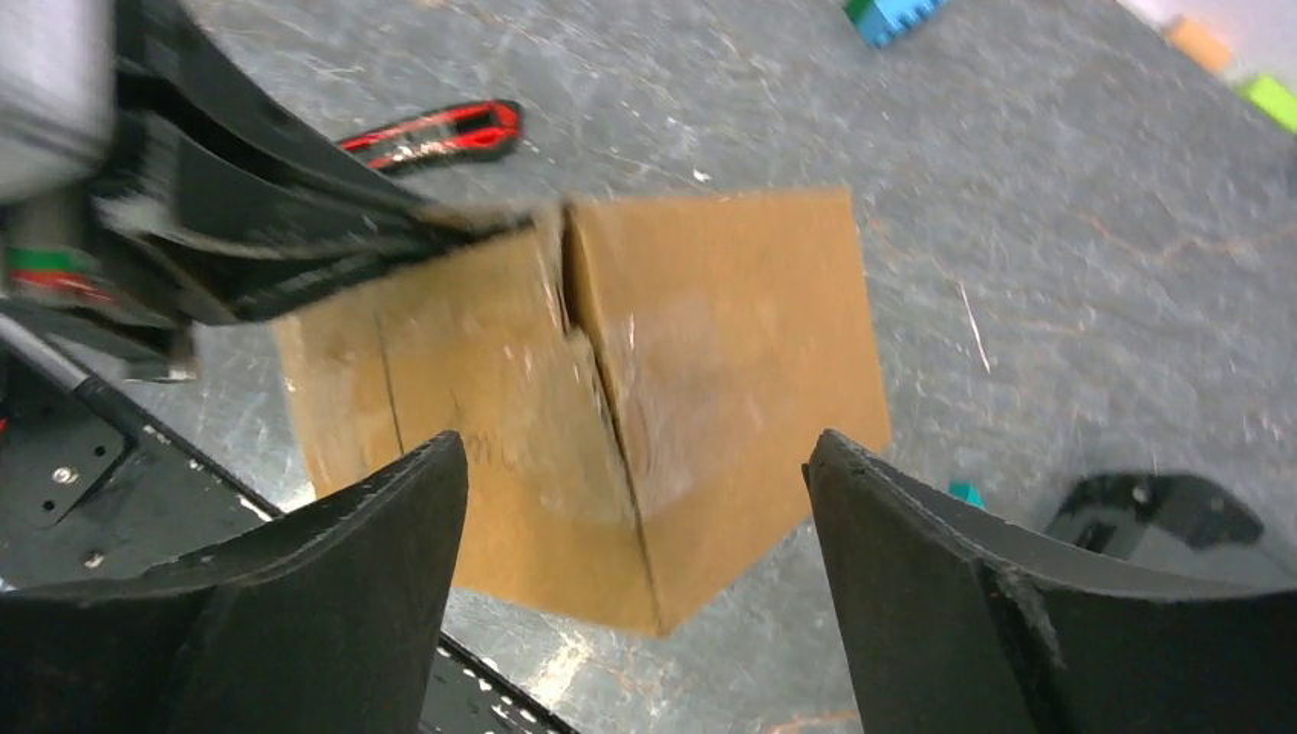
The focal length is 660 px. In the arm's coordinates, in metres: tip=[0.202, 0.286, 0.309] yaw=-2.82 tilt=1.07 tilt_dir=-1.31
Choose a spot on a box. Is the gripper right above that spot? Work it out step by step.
Box: pixel (637, 347)
Going straight down, the gripper lands at: (632, 447)
Error right in the picture ≈ 0.001 m
Error up in the picture ≈ 0.025 m
Picture right, in the arm's axes = (cos(yaw), sin(yaw)) = (cos(-2.82), sin(-2.82)) = (-0.949, -0.316)
Picture up, in the arm's axes = (-sin(yaw), cos(yaw)) = (0.316, -0.949)
Move = error right × picture right + error up × picture up = 0.001 × (-0.949, -0.316) + 0.025 × (0.316, -0.949) = (0.007, -0.024) m
New position = tip + move = (0.202, 0.286) + (0.007, -0.024) = (0.209, 0.262) m
Distance to move = √(0.007² + (-0.024)²) = 0.025 m
Lined up (within 0.02 m)? 0.025 ≥ 0.02, so no
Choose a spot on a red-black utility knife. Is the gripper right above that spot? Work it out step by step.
Red-black utility knife: pixel (461, 133)
Going straight down, the gripper lands at: (632, 447)
Error right in the picture ≈ -0.095 m
Error up in the picture ≈ 0.222 m
Picture right, in the arm's axes = (cos(yaw), sin(yaw)) = (cos(-2.82), sin(-2.82)) = (-0.949, -0.316)
Picture up, in the arm's axes = (-sin(yaw), cos(yaw)) = (0.316, -0.949)
Move = error right × picture right + error up × picture up = -0.095 × (-0.949, -0.316) + 0.222 × (0.316, -0.949) = (0.160, -0.181) m
New position = tip + move = (0.202, 0.286) + (0.160, -0.181) = (0.362, 0.105) m
Distance to move = √(0.160² + (-0.181)²) = 0.242 m
Lined up (within 0.02 m)? 0.242 ≥ 0.02, so no
